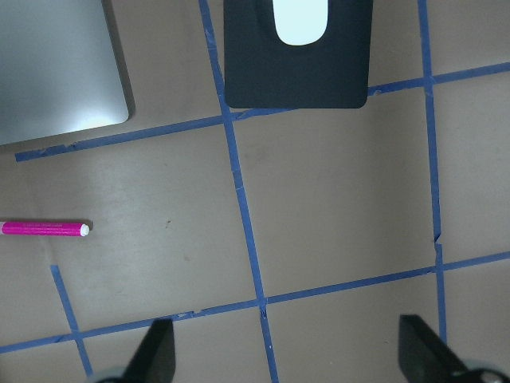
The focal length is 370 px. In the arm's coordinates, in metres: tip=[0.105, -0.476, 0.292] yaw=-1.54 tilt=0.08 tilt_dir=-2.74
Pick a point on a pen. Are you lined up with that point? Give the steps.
Pen: pixel (45, 230)
Spot straight below the gripper: (259, 197)
Offset right in the image ~ -0.259 m
Offset up in the image ~ -0.031 m
Image right, in the arm's axes = (cos(yaw), sin(yaw)) = (cos(-1.54), sin(-1.54)) = (0.031, -1.000)
Image up, in the arm's axes = (-sin(yaw), cos(yaw)) = (1.000, 0.031)
Move = offset right * image right + offset up * image up = -0.259 * (0.031, -1.000) + (-0.031) * (1.000, 0.031) = (-0.039, 0.258) m
New position = tip + move = (0.105, -0.476) + (-0.039, 0.258) = (0.066, -0.218) m
Length of the move = sqrt((-0.039)**2 + 0.258**2) = 0.261 m
Lined up (within 0.02 m)? 0.261 >= 0.02, so no
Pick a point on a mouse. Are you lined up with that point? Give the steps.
Mouse: pixel (302, 21)
Spot straight below the gripper: (259, 197)
Offset right in the image ~ 0.048 m
Offset up in the image ~ 0.196 m
Image right, in the arm's axes = (cos(yaw), sin(yaw)) = (cos(-1.54), sin(-1.54)) = (0.031, -1.000)
Image up, in the arm's axes = (-sin(yaw), cos(yaw)) = (1.000, 0.031)
Move = offset right * image right + offset up * image up = 0.048 * (0.031, -1.000) + 0.196 * (1.000, 0.031) = (0.197, -0.042) m
New position = tip + move = (0.105, -0.476) + (0.197, -0.042) = (0.302, -0.518) m
Length of the move = sqrt(0.197**2 + (-0.042)**2) = 0.201 m
Lined up (within 0.02 m)? 0.201 >= 0.02, so no
